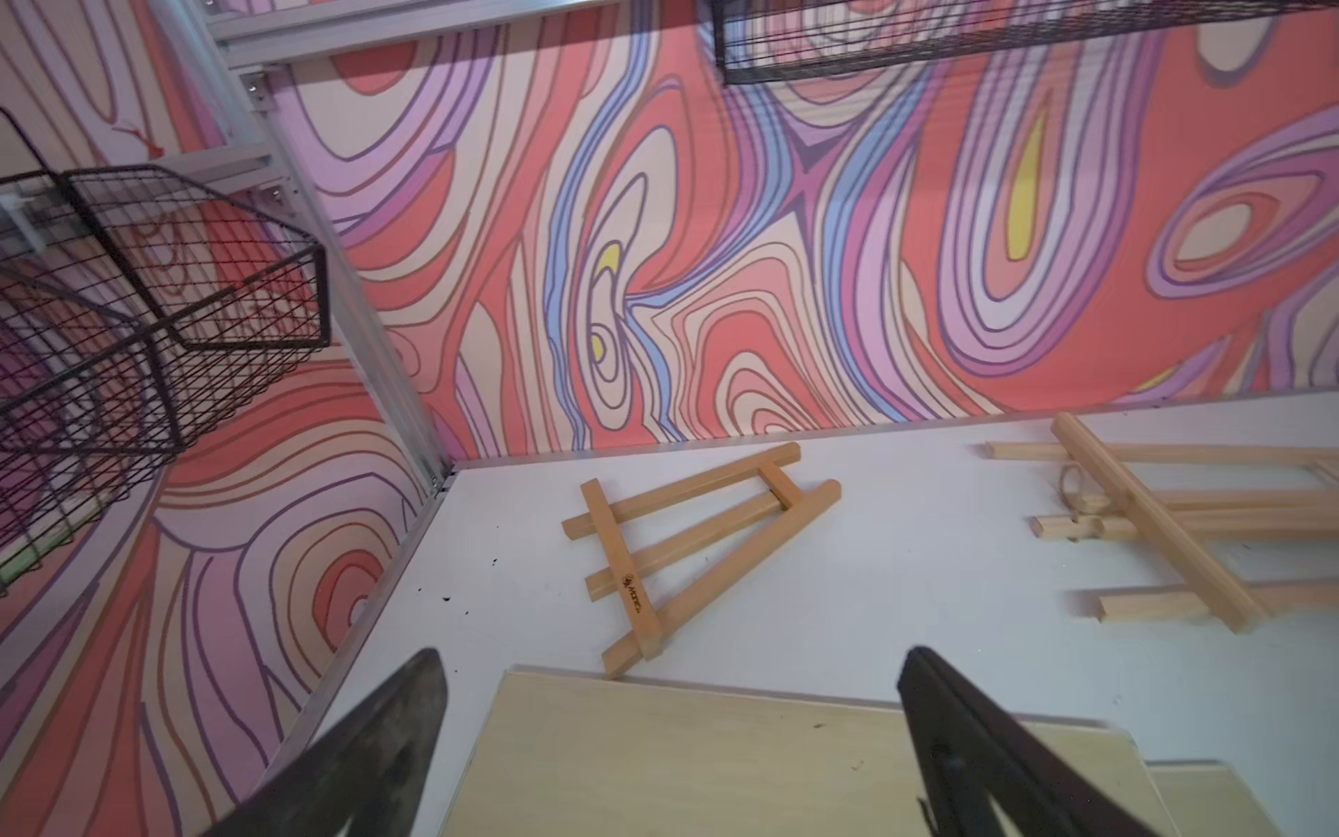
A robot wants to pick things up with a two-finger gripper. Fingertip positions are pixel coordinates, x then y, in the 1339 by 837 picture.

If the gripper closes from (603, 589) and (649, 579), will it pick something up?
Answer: Yes

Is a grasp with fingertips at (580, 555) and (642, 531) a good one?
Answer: Yes

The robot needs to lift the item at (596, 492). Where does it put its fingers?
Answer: [[601, 578], [640, 559]]

